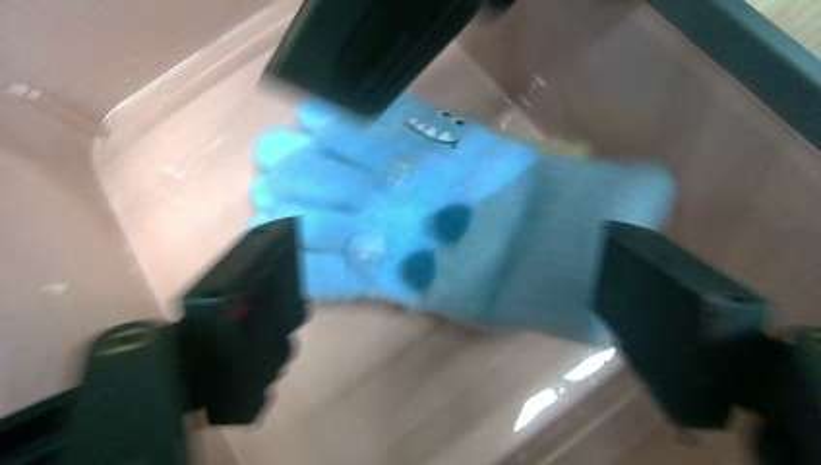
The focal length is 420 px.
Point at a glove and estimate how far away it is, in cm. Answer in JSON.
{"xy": [426, 227], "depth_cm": 14.6}
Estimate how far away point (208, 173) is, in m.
0.190
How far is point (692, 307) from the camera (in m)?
0.064
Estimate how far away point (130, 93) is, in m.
0.203
